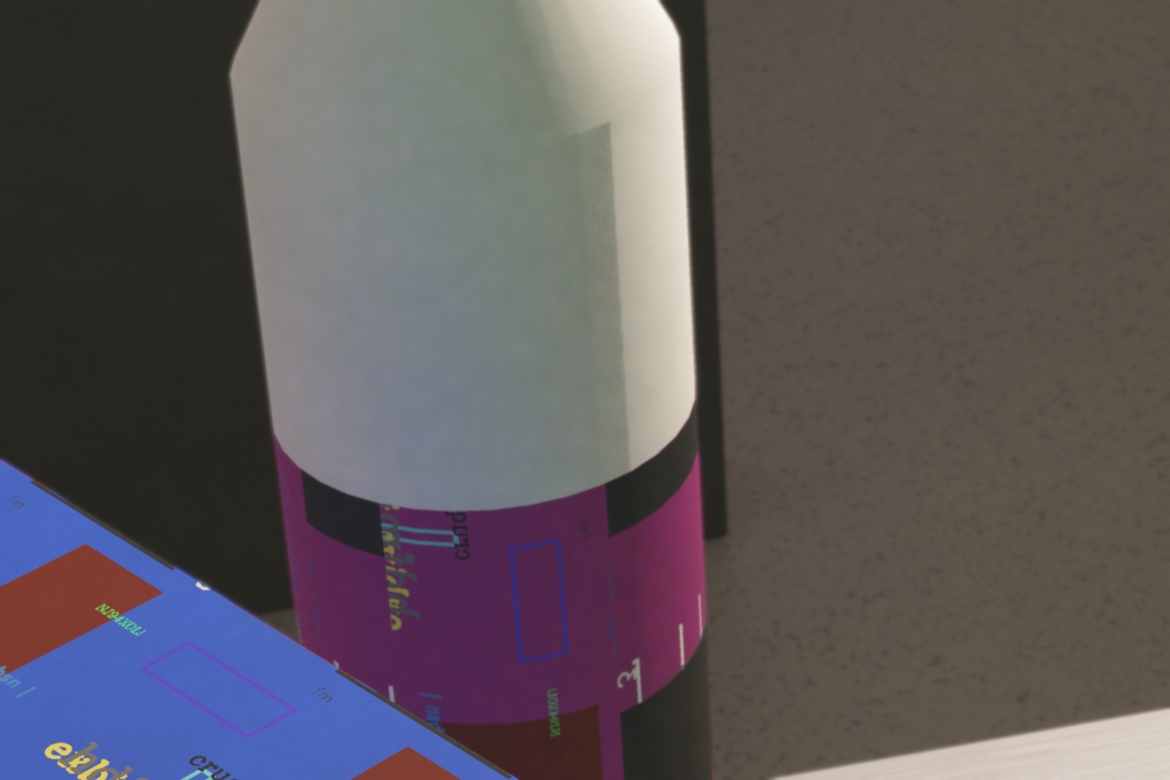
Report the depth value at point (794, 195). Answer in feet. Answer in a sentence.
The z-distance from the camera to point (794, 195) is 8.2 feet.
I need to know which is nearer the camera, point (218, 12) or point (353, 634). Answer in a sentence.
Looking at point (218, 12) and point (353, 634), the camera sits closer to point (353, 634).
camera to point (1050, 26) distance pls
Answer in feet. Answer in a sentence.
The distance from the camera to point (1050, 26) comes out to 8.9 feet.
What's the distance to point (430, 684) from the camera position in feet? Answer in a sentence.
From the lens, point (430, 684) is about 2.2 feet away.
